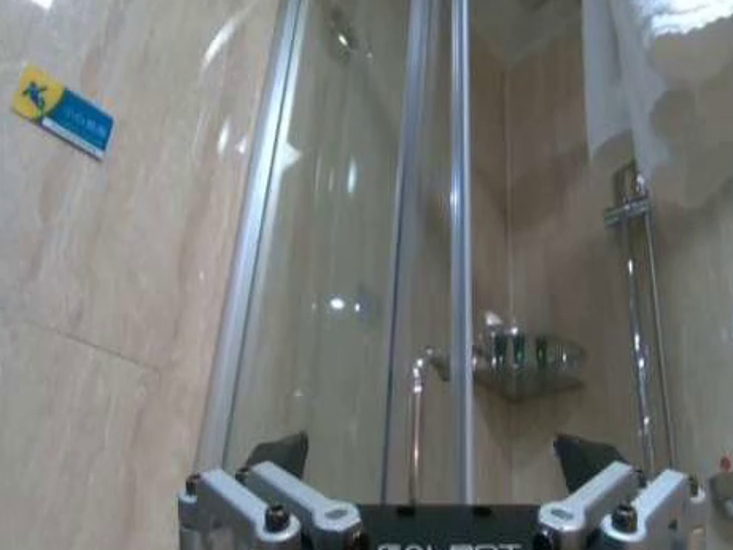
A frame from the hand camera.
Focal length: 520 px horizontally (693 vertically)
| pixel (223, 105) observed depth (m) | 0.986 |
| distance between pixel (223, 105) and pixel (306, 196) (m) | 0.195 |
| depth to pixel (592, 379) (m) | 1.262 |
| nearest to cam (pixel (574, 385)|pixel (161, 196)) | pixel (161, 196) |
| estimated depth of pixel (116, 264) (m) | 0.794 |
